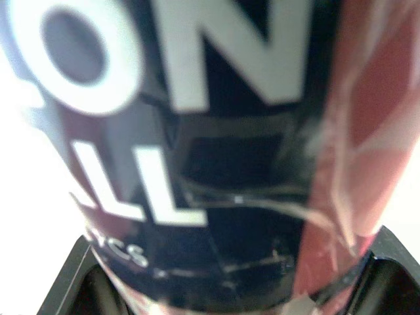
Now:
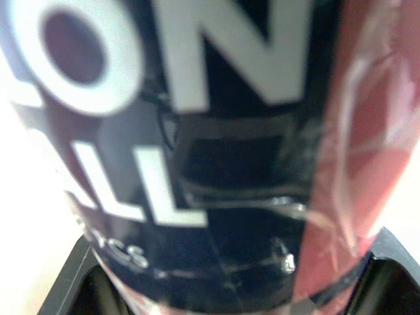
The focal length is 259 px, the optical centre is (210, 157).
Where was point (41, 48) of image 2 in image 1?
moved
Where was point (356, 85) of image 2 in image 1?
moved
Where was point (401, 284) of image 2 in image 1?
on the gripper
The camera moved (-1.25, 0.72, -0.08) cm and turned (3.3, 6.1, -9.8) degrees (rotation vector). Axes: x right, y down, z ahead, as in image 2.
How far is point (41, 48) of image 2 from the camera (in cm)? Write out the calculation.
Same point in image 1: it moved, so can't triangulate
Estimated depth ≈ 3.8 cm
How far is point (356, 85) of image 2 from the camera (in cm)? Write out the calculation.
Same point in image 1: it moved, so can't triangulate
Estimated depth ≈ 4.1 cm
